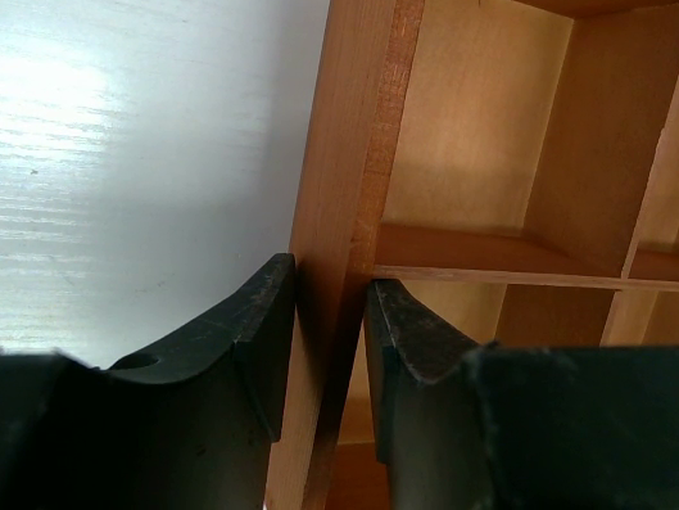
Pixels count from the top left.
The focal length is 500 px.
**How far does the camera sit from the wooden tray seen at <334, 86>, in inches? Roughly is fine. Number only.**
5

